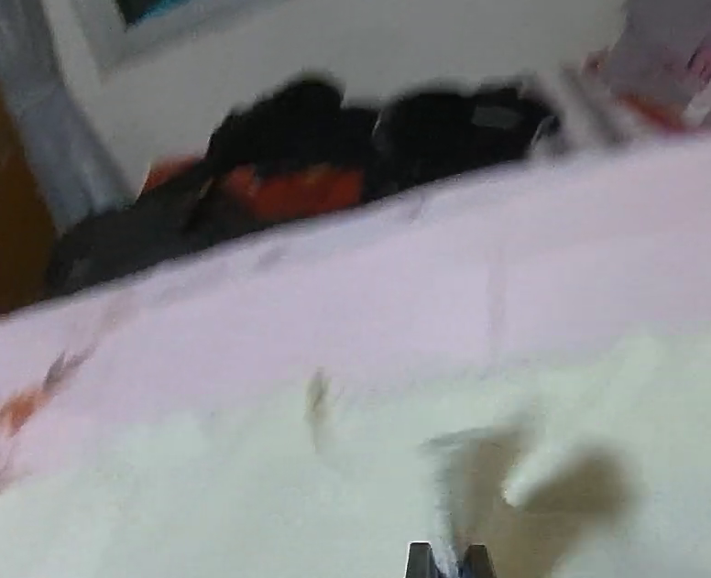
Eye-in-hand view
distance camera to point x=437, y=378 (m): 0.332
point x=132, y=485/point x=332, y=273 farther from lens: point x=332, y=273
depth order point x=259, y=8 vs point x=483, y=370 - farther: point x=259, y=8
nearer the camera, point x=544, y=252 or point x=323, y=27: point x=544, y=252
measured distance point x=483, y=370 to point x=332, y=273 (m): 0.169
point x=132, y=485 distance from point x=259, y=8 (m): 1.755
